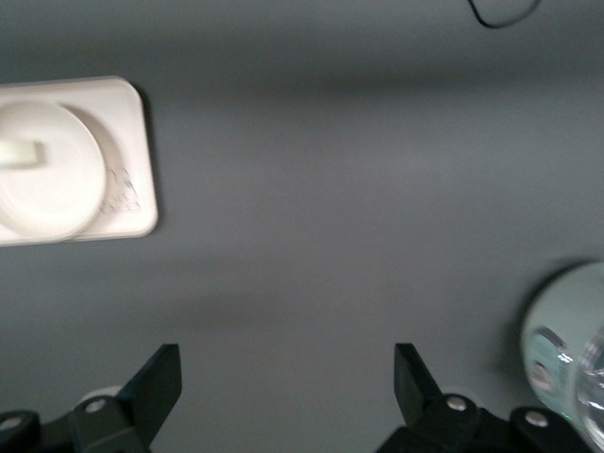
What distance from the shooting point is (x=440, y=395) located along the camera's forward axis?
11.2 centimetres

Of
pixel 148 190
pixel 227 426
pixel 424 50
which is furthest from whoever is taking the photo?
pixel 227 426

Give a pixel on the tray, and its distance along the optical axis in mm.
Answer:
[142,160], 530 mm

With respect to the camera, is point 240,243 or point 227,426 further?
point 227,426

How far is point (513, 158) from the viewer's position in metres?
0.517

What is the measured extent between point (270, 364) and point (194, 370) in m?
0.122

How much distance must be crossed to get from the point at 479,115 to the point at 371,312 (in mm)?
326

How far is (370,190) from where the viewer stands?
0.529 m

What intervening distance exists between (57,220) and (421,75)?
0.573 meters

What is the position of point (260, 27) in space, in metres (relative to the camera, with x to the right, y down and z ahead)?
(-0.061, -0.275, 0.499)

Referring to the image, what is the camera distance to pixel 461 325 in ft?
1.836

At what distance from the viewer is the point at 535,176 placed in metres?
0.520

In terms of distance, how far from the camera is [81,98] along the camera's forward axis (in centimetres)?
51.9

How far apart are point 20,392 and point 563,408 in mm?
810

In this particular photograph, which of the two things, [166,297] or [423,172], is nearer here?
[423,172]

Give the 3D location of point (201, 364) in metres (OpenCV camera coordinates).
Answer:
(-0.165, 0.219, 0.581)

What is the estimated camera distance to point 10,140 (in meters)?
0.527

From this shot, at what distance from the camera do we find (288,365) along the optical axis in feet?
1.895
